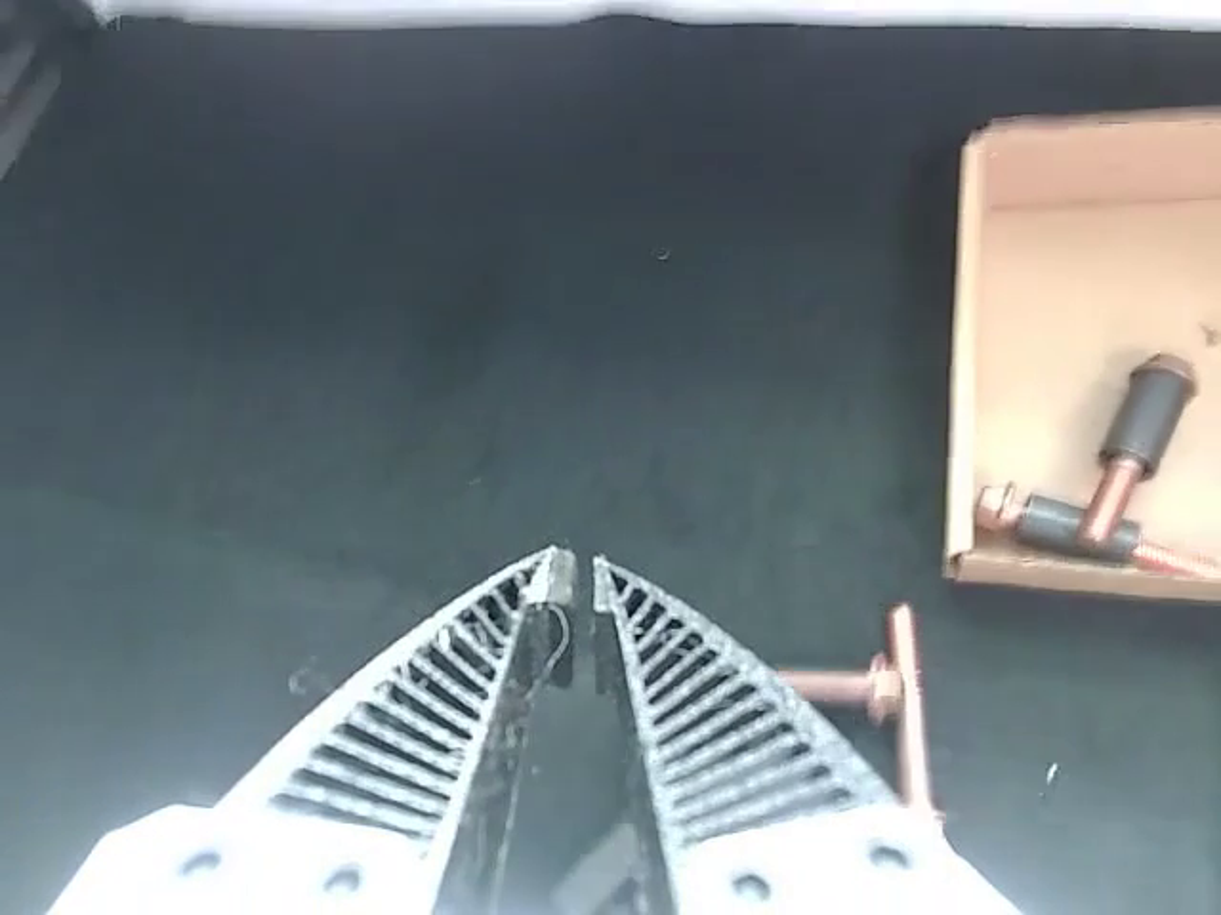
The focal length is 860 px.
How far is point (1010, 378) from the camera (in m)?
0.310
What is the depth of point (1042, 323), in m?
0.312
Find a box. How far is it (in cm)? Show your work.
Location: (958, 365)
Opposite edges: (1082, 117), (1082, 589)
Span in pixels = 589 - 117 = 472 px
Physical span: about 15.7 cm
Distance = focal length * physical span / span in pixels = 860 * 15.7 / 472 = 28.6 cm
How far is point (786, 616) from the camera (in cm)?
31.9
